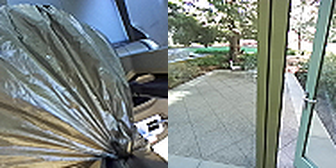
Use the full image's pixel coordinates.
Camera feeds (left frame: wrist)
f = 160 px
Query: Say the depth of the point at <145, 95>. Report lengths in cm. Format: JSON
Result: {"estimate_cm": 26.8}
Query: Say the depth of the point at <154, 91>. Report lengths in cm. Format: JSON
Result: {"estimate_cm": 24.4}
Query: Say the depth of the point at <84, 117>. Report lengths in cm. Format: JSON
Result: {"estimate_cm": 12.2}
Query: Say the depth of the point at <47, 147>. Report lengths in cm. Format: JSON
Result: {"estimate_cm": 12.1}
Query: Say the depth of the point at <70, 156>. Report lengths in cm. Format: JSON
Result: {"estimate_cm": 11.8}
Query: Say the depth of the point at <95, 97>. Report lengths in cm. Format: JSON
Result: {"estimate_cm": 12.9}
